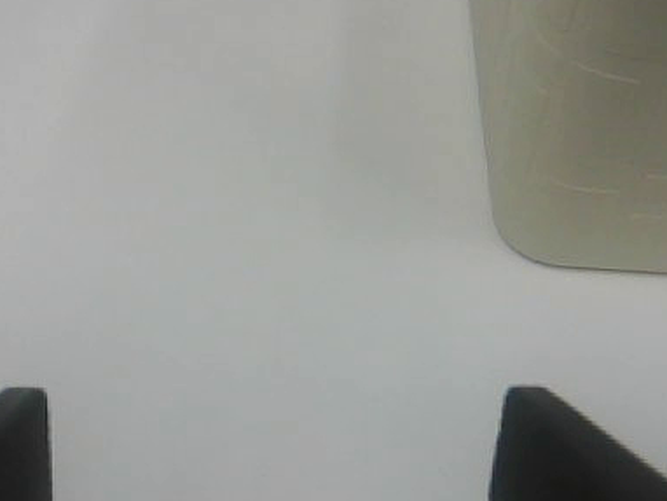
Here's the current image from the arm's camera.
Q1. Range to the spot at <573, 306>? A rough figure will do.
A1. Roughly 17 in.

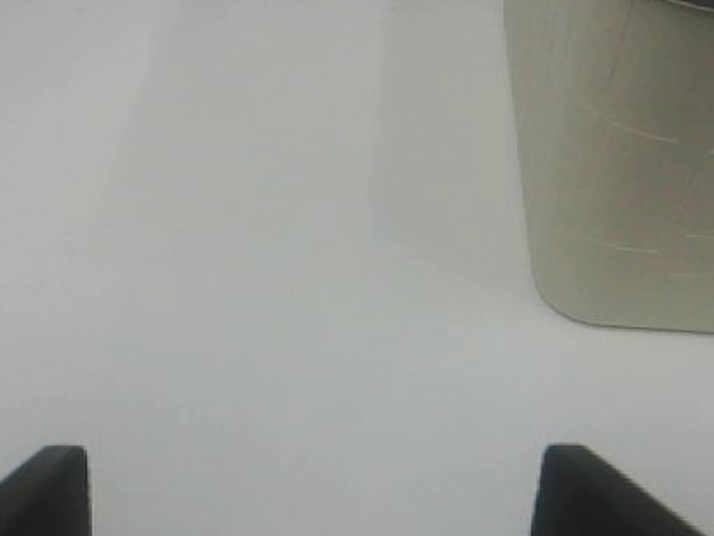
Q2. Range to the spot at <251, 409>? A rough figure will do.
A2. Roughly 16 in.

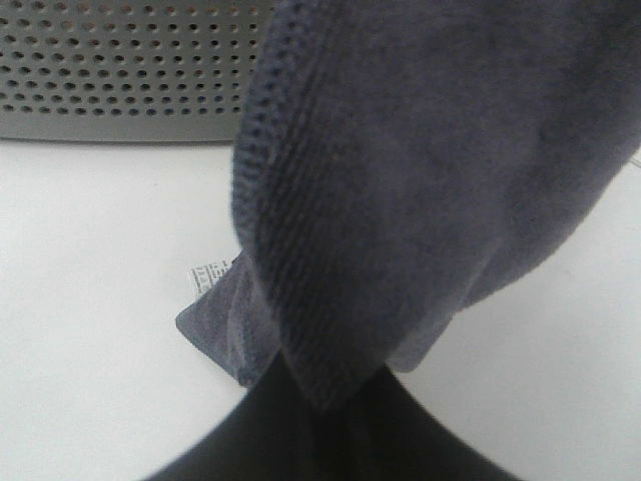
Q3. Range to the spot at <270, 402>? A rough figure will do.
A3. Roughly 3 in.

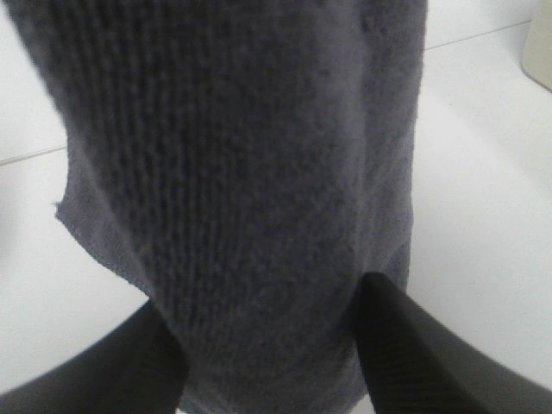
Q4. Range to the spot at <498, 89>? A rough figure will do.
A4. Roughly 16 in.

